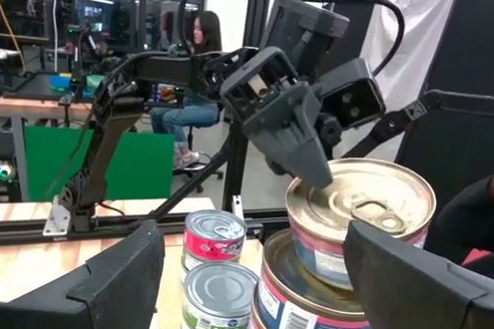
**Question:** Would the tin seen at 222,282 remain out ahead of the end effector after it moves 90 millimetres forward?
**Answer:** Yes.

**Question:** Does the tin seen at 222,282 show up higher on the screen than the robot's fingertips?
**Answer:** No.

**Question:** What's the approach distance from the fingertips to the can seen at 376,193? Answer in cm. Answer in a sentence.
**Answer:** Along where the gripper points, the separation between its tips and the can seen at 376,193 is 9.0 centimetres.

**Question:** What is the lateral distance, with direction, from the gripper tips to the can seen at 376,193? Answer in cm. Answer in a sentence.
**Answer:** The sideways correction needed to align the end effector with the can seen at 376,193 is 8.5 centimetres to the right.

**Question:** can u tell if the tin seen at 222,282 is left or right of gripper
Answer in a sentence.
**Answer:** With respect to the fingers, the tin seen at 222,282 is located on the left.

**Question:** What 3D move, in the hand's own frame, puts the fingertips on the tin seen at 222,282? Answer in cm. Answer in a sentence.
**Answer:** In the gripper frame, the offset from the fingertips to the tin seen at 222,282 is 1.3 centimetres to the left, 17.4 centimetres down and 20.6 centimetres forward.

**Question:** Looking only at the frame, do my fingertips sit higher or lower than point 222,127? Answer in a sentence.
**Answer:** In the frame, the fingertips appear lower than point 222,127.

